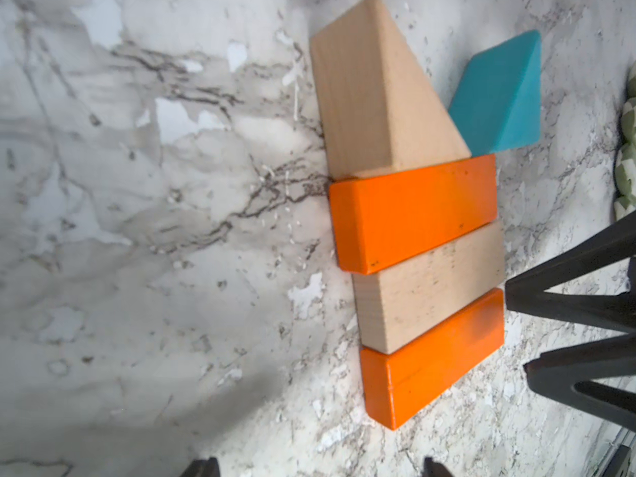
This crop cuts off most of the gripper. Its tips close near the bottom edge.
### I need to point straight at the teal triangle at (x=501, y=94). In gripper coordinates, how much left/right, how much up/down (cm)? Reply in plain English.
The alignment correction needed for the teal triangle at (x=501, y=94) in the tool frame is 7.4 centimeters to the right and 8.8 centimeters up.

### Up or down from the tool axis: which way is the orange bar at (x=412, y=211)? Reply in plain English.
To aim directly at the orange bar at (x=412, y=211), the end effector must shift, in its own frame, up.

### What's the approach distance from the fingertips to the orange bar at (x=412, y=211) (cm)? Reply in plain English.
The axial distance from the jaws to the orange bar at (x=412, y=211) is 5.3 centimeters.

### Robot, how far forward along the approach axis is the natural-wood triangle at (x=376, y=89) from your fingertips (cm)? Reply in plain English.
The along-axis distance from the fingertips to the natural-wood triangle at (x=376, y=89) works out to 4.4 centimeters.

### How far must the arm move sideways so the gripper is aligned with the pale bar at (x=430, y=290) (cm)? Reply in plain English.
Laterally, the pale bar at (x=430, y=290) lies away from the gripper tips by 4.5 centimeters to the right.

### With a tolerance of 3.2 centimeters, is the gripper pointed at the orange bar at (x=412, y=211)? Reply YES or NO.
NO.

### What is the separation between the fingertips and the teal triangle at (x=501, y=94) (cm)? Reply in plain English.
Right now, the teal triangle at (x=501, y=94) is 14.6 centimeters from the gripper tips.

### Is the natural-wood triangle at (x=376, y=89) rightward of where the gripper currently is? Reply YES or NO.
YES.

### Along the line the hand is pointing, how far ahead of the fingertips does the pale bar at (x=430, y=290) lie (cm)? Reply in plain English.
Projected onto the approach axis, the distance from the fingertips to the pale bar at (x=430, y=290) comes to 5.4 centimeters.

